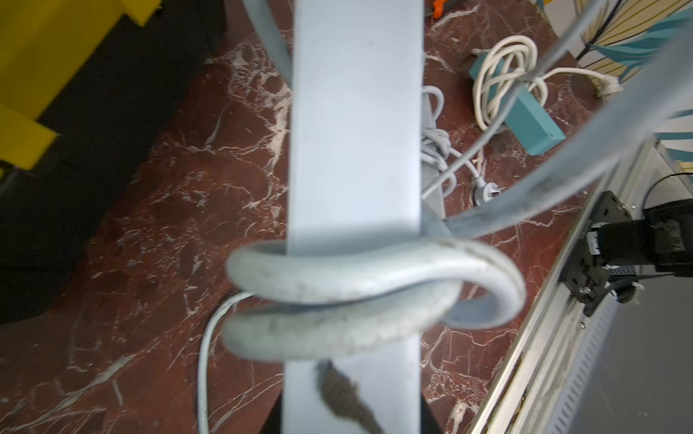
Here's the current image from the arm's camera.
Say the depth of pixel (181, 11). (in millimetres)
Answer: 217 millimetres or so.
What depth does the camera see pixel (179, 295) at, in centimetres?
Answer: Roughly 25.2 centimetres.
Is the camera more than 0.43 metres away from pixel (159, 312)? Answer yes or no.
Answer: no
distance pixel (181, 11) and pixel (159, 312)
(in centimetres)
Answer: Estimated: 25.2 centimetres.
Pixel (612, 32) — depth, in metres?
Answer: Its depth is about 0.477 metres.
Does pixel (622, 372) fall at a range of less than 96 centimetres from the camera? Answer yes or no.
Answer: yes
